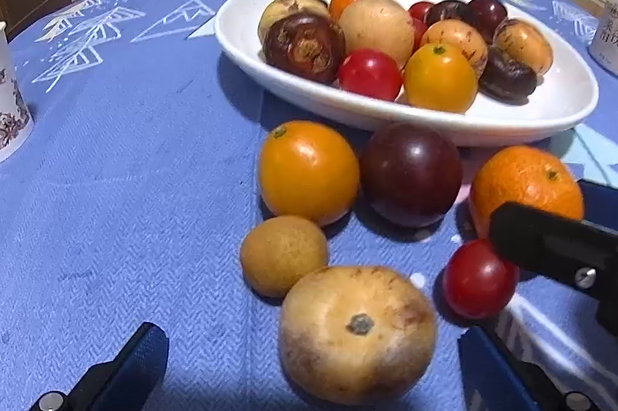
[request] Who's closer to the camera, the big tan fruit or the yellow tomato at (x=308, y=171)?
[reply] The big tan fruit is the nearer one.
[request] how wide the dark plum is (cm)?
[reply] That'd be about 3.8 centimetres.
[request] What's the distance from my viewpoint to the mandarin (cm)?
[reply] The mandarin sits about 11.0 centimetres away.
